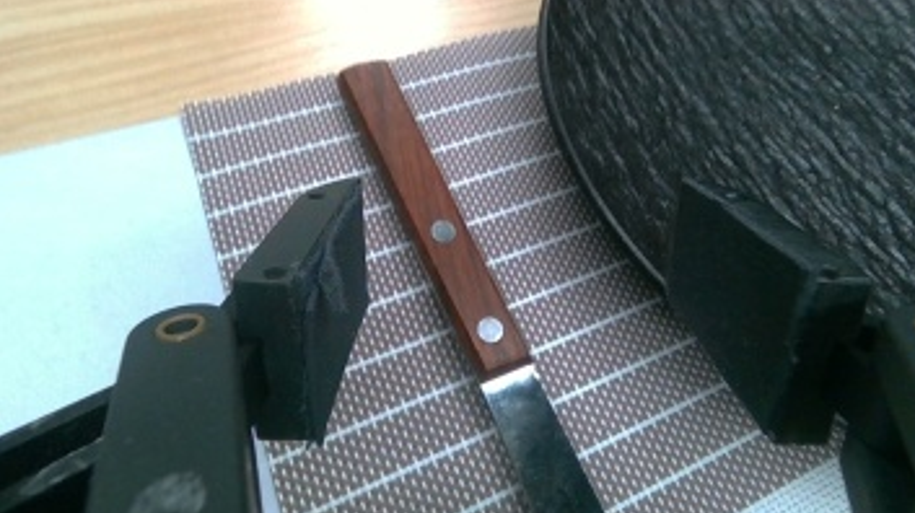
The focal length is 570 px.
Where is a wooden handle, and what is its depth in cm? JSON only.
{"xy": [371, 91], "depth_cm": 16.1}
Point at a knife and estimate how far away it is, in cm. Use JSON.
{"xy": [558, 490], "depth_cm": 12.2}
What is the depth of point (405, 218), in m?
0.15
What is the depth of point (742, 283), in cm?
8.1
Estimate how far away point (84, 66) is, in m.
0.19
